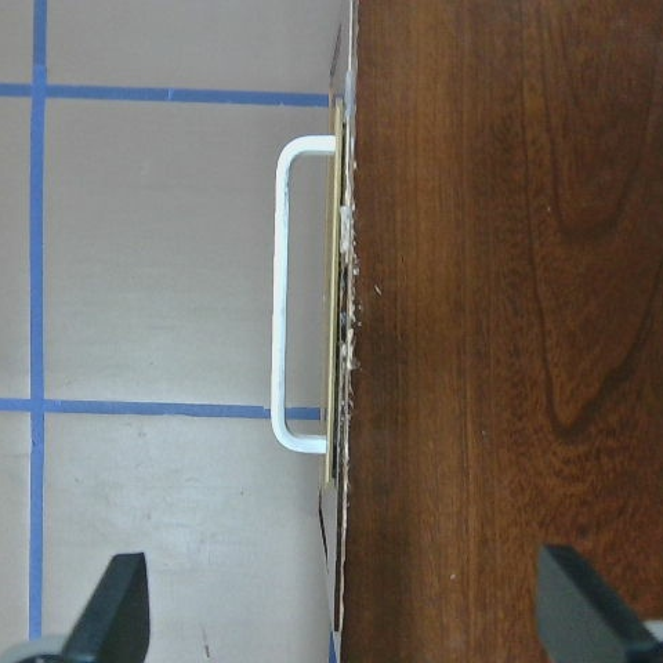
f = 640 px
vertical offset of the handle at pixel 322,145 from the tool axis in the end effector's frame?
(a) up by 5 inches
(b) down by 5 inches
(a)
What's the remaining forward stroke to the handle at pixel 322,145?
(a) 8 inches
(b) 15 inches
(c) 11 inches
(a)
